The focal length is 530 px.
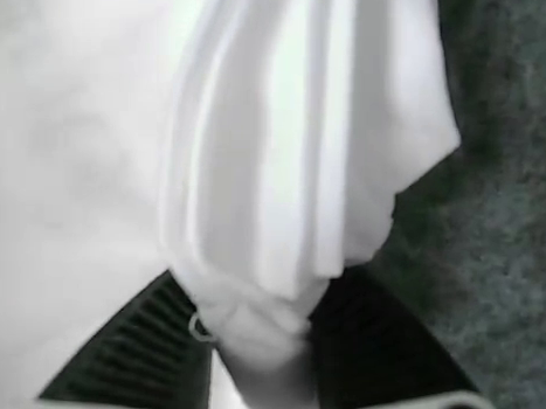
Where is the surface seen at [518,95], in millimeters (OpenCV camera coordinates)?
(48, -21, 100)

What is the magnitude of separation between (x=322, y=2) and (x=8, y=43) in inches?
2.51

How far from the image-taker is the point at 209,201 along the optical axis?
106 millimetres

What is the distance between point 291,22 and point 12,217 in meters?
0.077

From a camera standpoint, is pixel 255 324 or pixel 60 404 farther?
pixel 255 324

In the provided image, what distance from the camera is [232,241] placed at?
0.357ft

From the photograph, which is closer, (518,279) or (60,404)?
(60,404)

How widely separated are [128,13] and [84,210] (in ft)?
0.148

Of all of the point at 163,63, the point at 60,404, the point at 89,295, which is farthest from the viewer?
the point at 89,295

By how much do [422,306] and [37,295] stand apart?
0.088 metres

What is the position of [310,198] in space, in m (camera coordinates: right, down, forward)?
(0.007, -0.001, 0.104)

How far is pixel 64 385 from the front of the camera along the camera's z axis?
87mm

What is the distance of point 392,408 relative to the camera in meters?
0.079

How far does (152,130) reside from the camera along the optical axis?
109mm

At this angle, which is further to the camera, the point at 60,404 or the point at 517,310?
the point at 517,310

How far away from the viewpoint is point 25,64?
0.109 m

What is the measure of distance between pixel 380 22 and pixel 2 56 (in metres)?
0.075

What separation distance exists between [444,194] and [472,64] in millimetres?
27

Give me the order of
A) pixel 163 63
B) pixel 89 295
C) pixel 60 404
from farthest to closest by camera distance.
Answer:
pixel 89 295
pixel 163 63
pixel 60 404

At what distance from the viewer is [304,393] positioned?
0.113 m

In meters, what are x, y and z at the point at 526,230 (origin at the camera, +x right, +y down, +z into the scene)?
(0.054, 0.006, 0.111)

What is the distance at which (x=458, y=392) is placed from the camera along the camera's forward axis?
83mm

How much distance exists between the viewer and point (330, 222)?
0.106 meters
